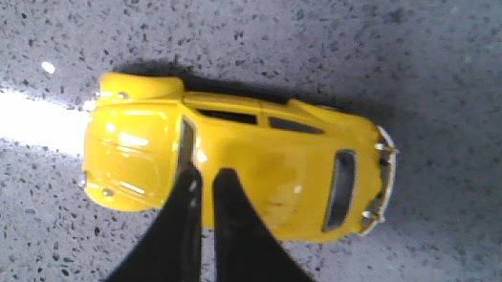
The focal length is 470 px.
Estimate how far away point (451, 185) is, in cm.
17.9
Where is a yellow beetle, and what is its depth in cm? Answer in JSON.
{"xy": [315, 166], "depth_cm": 14.4}
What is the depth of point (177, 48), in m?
0.177
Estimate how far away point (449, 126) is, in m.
0.177
